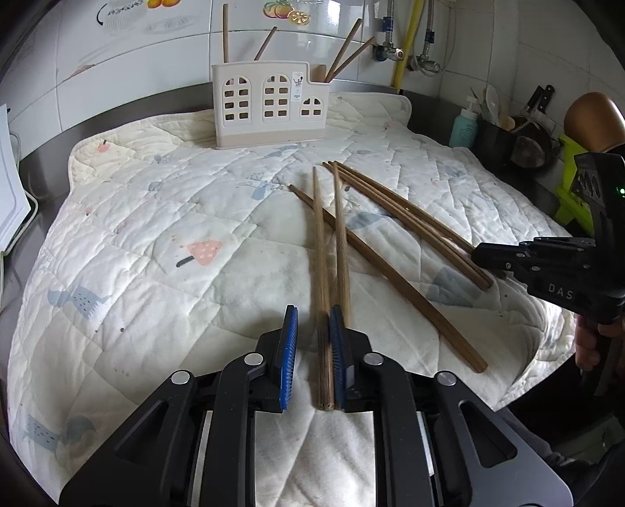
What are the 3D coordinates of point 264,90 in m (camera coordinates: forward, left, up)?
(0.300, 0.077, 0.246)

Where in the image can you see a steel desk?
(39,218)

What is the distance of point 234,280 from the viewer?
5.91 inches

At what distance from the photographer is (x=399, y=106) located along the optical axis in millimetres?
507

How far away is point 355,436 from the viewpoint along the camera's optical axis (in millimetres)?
85

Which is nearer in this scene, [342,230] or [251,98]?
[342,230]

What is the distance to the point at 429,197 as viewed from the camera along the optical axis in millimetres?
260

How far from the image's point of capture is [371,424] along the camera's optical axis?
9.0 centimetres

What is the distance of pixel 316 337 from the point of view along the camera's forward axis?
12.6 cm

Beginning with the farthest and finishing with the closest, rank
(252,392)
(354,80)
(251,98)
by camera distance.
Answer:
(354,80) → (251,98) → (252,392)

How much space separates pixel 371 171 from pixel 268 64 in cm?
22.6

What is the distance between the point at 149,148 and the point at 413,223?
429mm

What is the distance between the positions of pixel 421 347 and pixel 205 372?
0.391 feet

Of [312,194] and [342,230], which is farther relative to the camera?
[312,194]

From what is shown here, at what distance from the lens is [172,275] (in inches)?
5.77

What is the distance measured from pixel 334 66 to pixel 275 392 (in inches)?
16.95

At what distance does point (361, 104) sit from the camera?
0.467 m

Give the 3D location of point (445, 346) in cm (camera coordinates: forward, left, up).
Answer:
(12.1, -7.8, -5.7)
